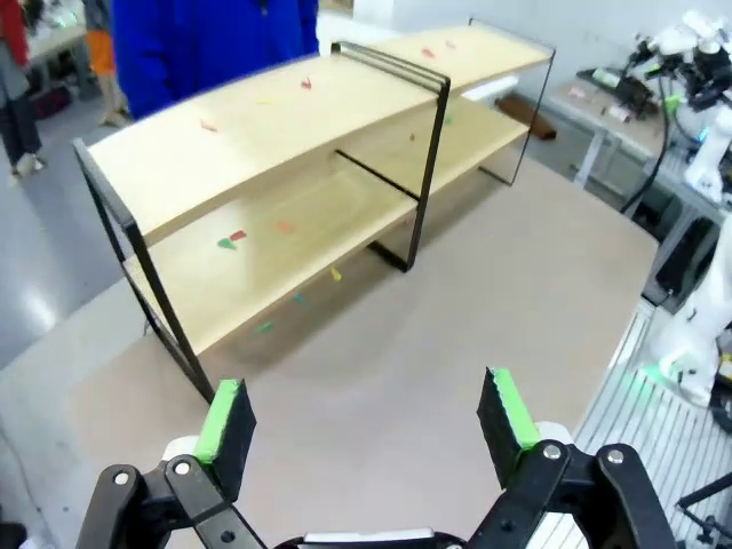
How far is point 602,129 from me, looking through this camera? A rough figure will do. Roughly 1580 millimetres
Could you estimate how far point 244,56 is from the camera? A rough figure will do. Roughly 736 millimetres
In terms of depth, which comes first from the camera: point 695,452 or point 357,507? Point 357,507
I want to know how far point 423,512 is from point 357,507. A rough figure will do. Roughly 88 millimetres
